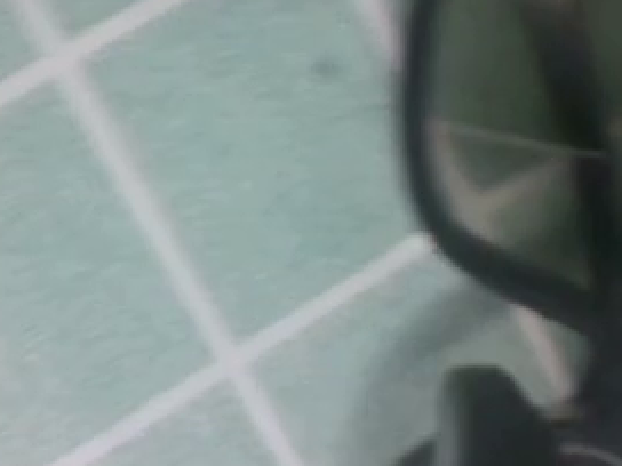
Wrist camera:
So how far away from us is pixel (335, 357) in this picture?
Close to 19.3 centimetres.
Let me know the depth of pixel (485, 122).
Looks like 19.2 centimetres.
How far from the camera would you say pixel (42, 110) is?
Depth: 17.5 centimetres.
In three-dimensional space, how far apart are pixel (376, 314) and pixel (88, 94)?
It comes to 5.1 centimetres.
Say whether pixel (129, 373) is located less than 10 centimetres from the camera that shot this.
no
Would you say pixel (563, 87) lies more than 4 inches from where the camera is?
yes
